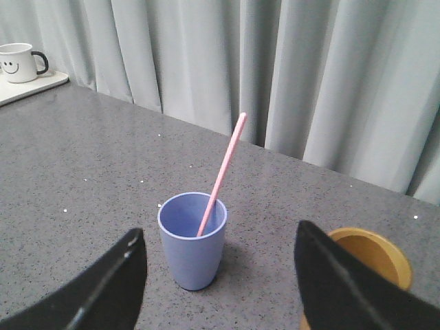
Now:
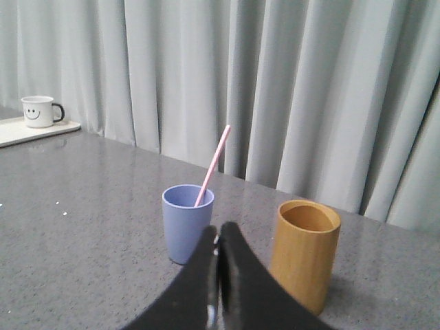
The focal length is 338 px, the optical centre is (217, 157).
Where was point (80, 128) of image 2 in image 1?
[69, 80]
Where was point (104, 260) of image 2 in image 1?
hidden
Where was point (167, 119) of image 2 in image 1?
[167, 71]
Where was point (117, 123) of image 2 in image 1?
[109, 76]
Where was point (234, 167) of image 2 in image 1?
[251, 132]
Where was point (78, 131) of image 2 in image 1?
[66, 84]
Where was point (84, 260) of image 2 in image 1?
hidden
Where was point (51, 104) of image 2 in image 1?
[31, 54]
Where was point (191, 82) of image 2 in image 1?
[193, 25]
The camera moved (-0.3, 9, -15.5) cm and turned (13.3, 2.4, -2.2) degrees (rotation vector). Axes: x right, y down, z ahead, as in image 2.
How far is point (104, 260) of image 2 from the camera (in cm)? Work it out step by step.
Match in image 1: hidden, so can't triangulate
Depth by eye ≈ 51.8 cm
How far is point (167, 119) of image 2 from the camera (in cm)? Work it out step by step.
Match in image 1: (167, 71)
Lens distortion: small
With the camera's turn undone = (167, 71) rotated by (-13.3, -2.4, 2.2) degrees = (156, 149)
Disparity in y = 149 - 119 = 30 px
Pixels from centre = 149 - 157 = -8 px
Depth = (focal length * move down - pixels from centre * move ahead) / disparity = (338 * 9 - (-8) * (-15.5)) / 30 = (3042 - 124) / 30 = 2918 / 30 = 97.3 cm
